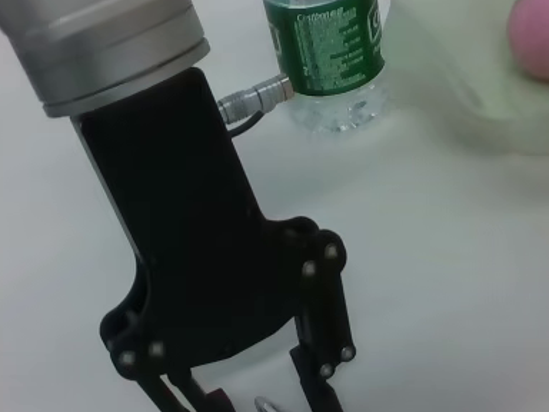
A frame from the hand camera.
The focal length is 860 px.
Q: Where in the image do you see the bottle, and how far from the camera (in inches)?
A: (x=320, y=25), 17 inches
Q: I'd like the distance from the camera to the pale green fruit plate at pixel (x=463, y=96). [inches] A rough figure will do.
A: From where the picture was taken, the pale green fruit plate at pixel (x=463, y=96) is about 16 inches away.
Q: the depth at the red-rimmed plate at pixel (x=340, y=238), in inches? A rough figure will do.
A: No red-rimmed plate in view, so I can't say.
